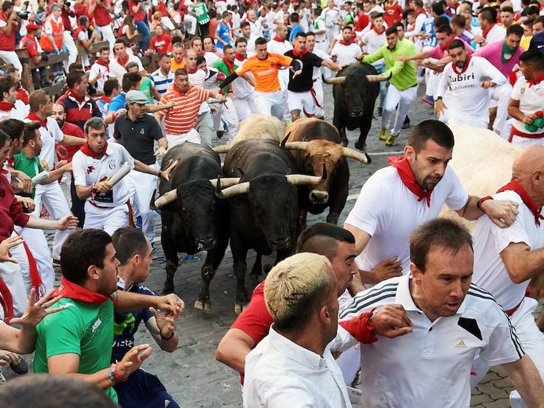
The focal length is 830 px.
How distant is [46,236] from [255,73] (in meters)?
5.21

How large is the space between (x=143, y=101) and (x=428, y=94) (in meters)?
7.38

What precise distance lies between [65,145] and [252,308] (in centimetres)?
713

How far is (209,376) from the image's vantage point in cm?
687

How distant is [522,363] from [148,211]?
6.59m

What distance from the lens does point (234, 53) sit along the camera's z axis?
16764 millimetres

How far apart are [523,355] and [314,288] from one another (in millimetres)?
1538

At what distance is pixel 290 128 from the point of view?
11133mm

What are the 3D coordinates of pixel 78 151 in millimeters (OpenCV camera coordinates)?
(-2173, -592, 9292)

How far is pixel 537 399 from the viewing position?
13.4 ft

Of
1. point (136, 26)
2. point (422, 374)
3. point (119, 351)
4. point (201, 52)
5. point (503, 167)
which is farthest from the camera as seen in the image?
point (136, 26)

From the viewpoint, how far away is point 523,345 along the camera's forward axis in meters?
5.05

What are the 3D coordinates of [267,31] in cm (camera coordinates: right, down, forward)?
(-16, -577, 2766)

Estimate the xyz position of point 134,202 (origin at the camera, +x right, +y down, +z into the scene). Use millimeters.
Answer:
(-1635, -19, 9879)

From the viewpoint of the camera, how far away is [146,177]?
10161 millimetres

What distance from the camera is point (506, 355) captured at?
399 cm

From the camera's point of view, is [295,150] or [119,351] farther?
[295,150]

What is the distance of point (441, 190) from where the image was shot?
18.0ft

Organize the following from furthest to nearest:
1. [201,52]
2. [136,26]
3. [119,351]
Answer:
1. [136,26]
2. [201,52]
3. [119,351]

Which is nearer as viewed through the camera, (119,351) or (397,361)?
(397,361)

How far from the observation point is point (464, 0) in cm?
2193

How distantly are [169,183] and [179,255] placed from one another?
1.48 meters
